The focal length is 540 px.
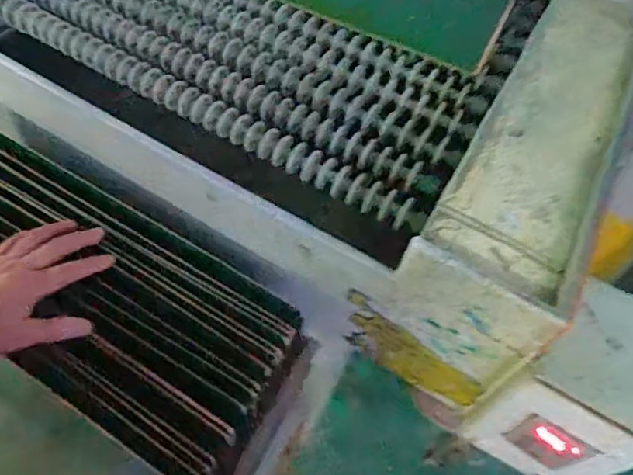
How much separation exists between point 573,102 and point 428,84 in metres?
0.176

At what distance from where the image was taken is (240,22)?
74.1cm

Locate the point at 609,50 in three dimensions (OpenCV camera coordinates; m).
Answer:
(0.382, -0.247, 0.705)

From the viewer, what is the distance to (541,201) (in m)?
0.541

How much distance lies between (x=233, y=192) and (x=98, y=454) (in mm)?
492

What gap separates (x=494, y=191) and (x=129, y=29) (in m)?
0.526

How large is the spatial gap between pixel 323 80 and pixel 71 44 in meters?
0.343

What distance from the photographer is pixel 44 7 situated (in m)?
0.720

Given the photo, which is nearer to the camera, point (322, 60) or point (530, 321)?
point (530, 321)

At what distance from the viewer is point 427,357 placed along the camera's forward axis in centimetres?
61.9

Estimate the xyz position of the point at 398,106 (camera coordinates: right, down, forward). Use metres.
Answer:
(0.104, -0.170, 0.686)

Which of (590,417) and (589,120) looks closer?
(590,417)

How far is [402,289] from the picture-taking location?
54.5cm

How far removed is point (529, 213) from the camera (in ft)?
1.743

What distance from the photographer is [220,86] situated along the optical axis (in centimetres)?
67.8

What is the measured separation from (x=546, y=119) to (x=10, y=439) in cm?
88.9

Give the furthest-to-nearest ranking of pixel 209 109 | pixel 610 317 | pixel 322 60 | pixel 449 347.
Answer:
pixel 322 60
pixel 209 109
pixel 449 347
pixel 610 317

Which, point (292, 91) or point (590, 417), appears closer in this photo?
point (590, 417)

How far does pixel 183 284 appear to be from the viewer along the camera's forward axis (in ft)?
1.999

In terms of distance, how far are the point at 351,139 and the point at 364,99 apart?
0.242 ft

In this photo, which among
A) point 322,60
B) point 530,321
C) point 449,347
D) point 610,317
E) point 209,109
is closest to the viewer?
point 530,321

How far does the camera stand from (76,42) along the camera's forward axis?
27.31 inches

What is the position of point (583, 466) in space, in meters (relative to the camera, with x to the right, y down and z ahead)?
(0.266, 0.226, 0.578)
